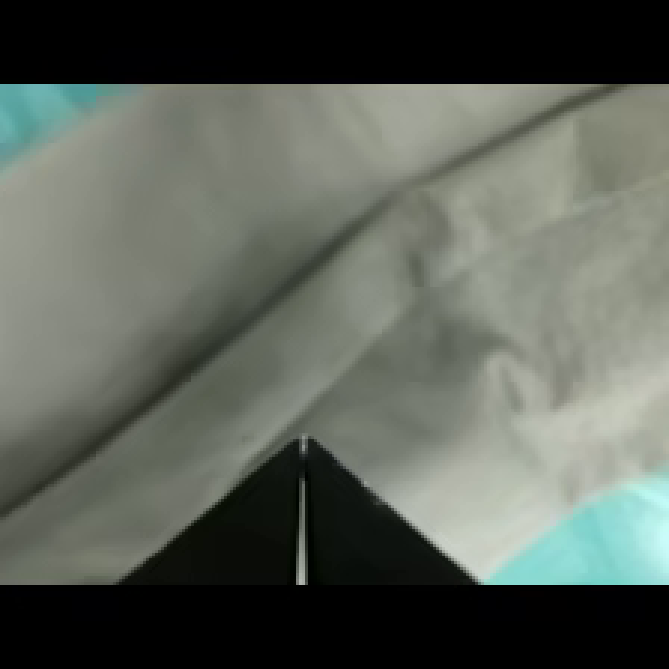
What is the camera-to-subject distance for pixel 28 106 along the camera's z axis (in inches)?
6.98
